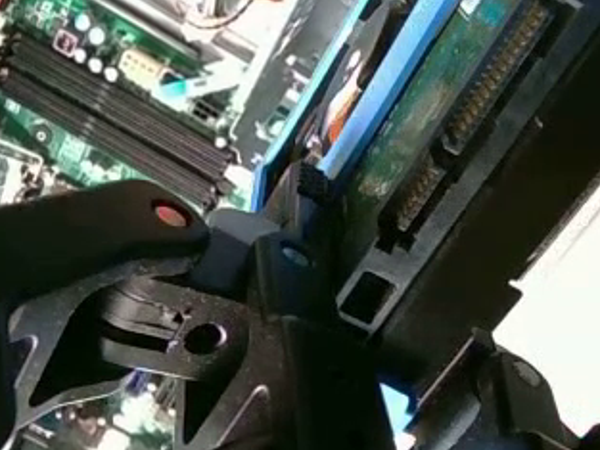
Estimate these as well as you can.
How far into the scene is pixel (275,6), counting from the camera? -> 39.8 centimetres, roughly.
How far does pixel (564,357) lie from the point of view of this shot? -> 46.1 centimetres, roughly.
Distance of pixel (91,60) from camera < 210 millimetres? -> no
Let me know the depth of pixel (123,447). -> I'd say 49.7 centimetres.
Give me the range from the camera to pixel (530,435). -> Depth: 10.3 centimetres.
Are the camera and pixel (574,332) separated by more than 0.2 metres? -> yes
